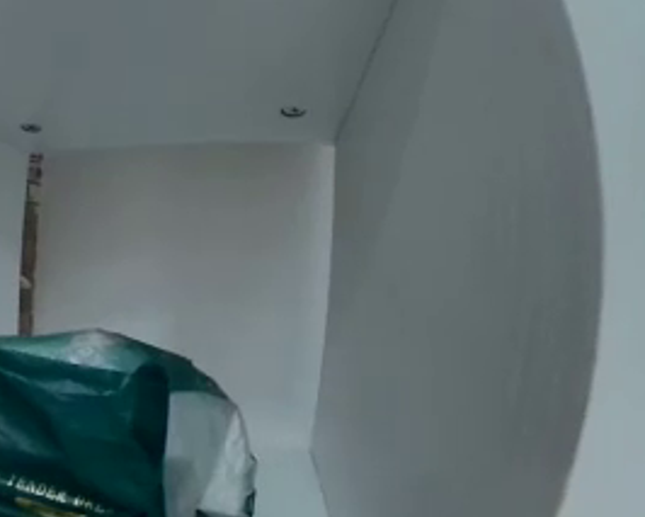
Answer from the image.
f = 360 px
Query: What is the distance between the camera and pixel x=377, y=154? Give it in mm. Answer in JSON.
Result: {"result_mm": 182}
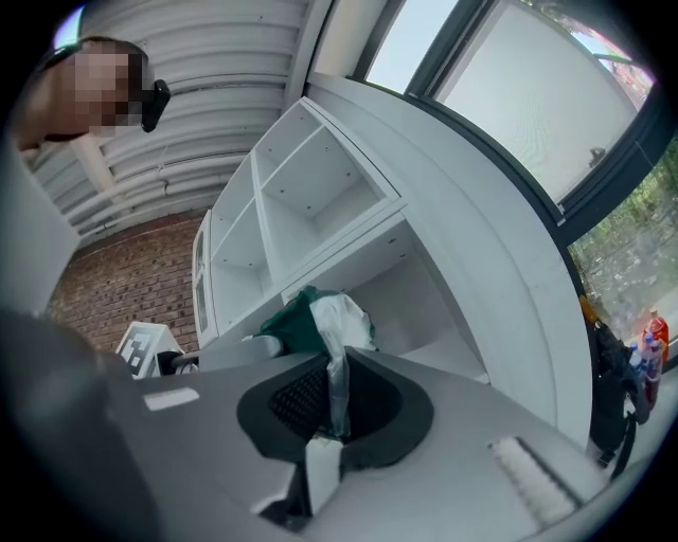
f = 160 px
Query: What is the distance between the camera and pixel x=193, y=291? Give it in mm. Answer in JSON.
Result: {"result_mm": 663}
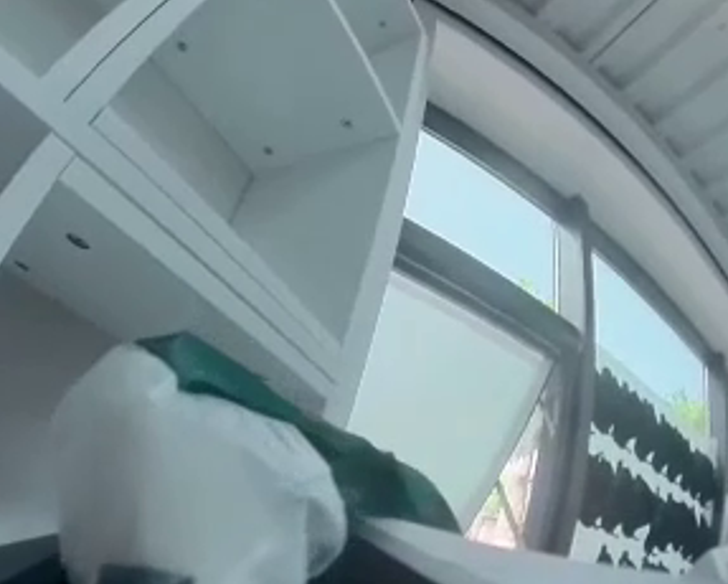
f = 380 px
Query: What is the distance between the camera and pixel x=290, y=161? Give it in mm. Answer in JSON.
Result: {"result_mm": 538}
